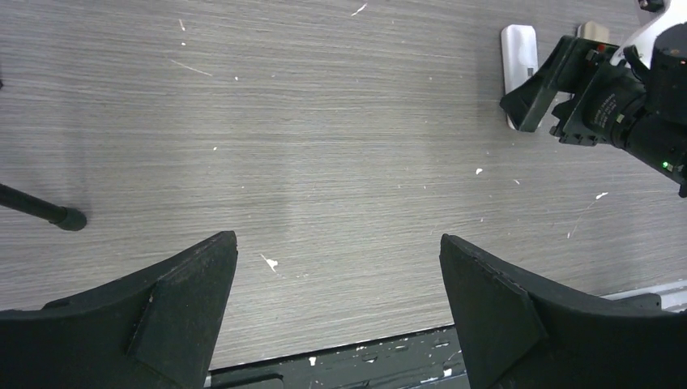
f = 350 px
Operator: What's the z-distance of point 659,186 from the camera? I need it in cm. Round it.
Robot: 57cm
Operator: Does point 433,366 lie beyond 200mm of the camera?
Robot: Yes
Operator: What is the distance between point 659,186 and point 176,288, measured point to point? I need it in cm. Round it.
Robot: 74cm
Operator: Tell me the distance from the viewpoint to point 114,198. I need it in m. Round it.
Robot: 0.31m
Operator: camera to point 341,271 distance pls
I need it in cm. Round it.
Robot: 39cm
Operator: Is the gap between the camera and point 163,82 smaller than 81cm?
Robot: Yes
